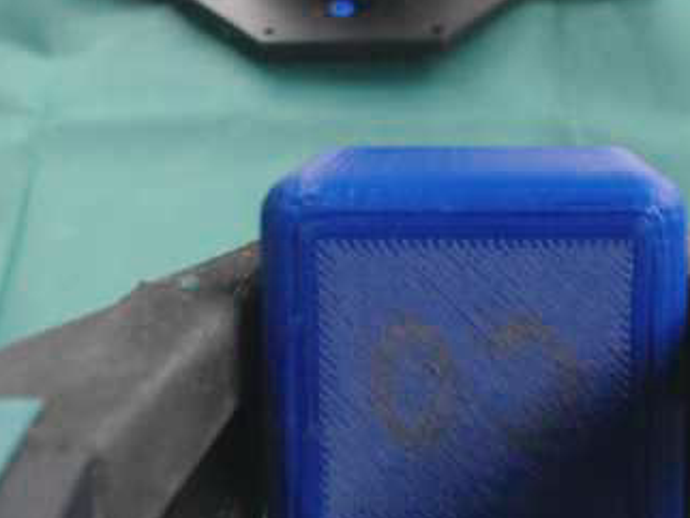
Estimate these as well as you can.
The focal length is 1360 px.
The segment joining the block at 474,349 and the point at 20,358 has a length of 4.6 cm.
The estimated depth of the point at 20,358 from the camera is 11.6 cm.
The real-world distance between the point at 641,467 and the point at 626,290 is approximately 1.9 cm.
